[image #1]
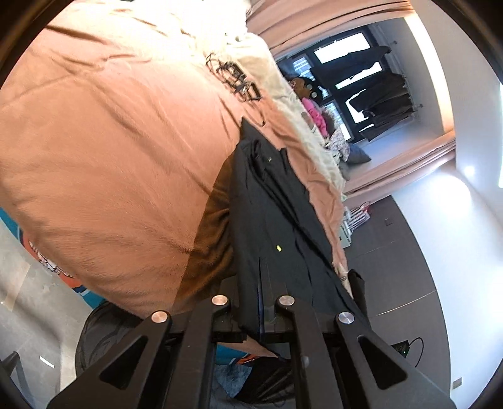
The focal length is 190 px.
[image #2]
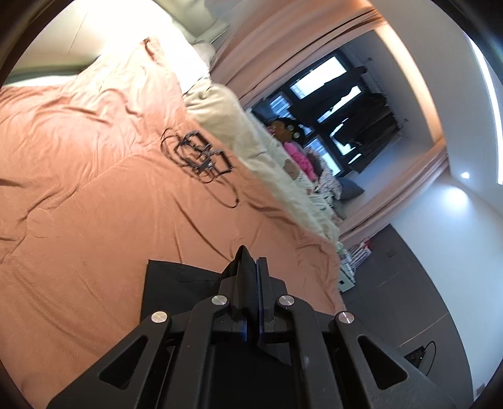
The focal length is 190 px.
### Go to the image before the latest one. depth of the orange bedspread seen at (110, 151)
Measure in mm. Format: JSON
{"answer_mm": 147}

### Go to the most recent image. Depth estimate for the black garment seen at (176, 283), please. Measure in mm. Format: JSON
{"answer_mm": 307}

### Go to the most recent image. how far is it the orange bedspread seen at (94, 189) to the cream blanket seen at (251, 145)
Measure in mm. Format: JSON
{"answer_mm": 902}

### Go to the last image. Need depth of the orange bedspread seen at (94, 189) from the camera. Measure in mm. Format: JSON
{"answer_mm": 282}

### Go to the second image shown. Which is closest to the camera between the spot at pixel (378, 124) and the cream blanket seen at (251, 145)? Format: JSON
{"answer": "cream blanket seen at (251, 145)"}

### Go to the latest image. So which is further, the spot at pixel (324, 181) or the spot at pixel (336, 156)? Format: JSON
{"answer": "spot at pixel (336, 156)"}

